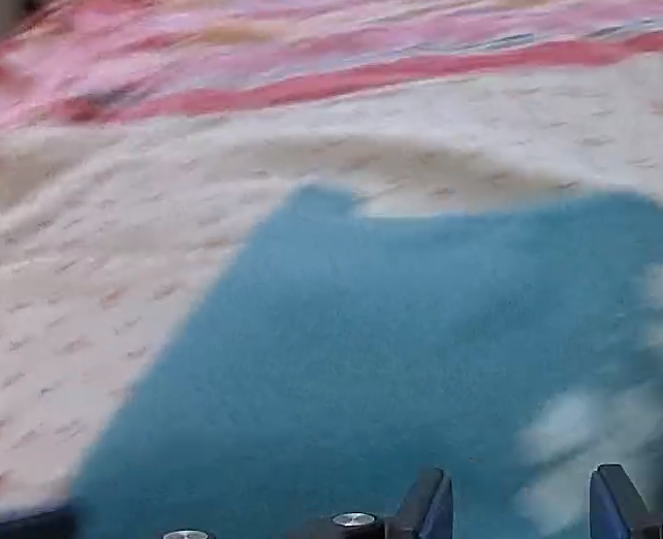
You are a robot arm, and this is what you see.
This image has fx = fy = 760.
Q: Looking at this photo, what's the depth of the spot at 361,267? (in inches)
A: I'd estimate 11.7 in.
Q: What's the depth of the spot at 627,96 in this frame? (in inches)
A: Roughly 19.6 in from the viewpoint.
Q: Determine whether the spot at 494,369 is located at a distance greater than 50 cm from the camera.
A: no
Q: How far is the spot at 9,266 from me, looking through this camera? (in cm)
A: I'd say 56.0 cm.
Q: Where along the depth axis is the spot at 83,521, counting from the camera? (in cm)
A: 23.6 cm.
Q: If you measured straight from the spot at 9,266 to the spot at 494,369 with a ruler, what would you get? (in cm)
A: It comes to 44.6 cm.
